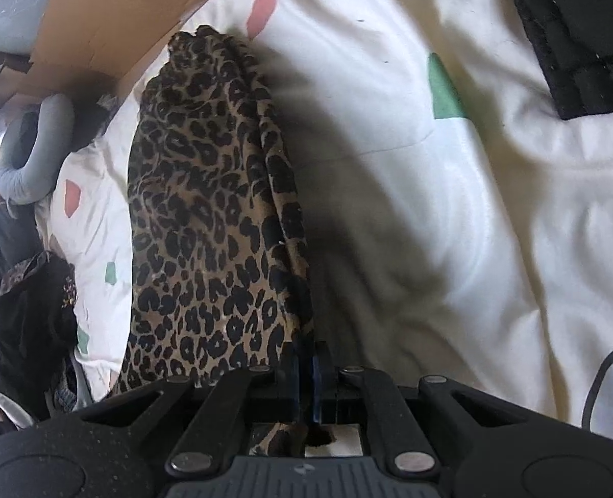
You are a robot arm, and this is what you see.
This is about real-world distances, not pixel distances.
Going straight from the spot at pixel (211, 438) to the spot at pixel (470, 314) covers 13.8 centimetres.
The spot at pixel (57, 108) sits 61.4 centimetres from the camera.
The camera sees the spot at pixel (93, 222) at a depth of 56.8 centimetres.
